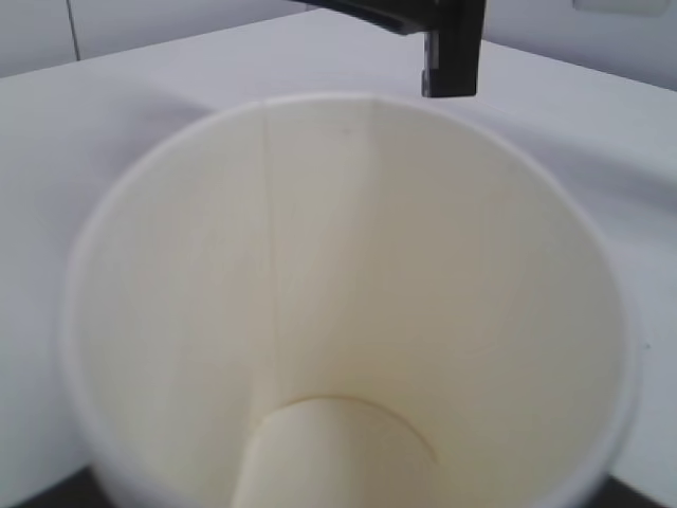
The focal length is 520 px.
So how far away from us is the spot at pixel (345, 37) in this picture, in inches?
Approx. 22.0 in
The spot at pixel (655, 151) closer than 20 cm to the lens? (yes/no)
No
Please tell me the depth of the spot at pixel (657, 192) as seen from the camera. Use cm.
Approx. 32.8 cm
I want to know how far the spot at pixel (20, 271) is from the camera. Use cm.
Approx. 20.7 cm
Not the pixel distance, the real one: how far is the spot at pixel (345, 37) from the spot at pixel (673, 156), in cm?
Approx. 33.3 cm
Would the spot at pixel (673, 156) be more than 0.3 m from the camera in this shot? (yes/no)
Yes
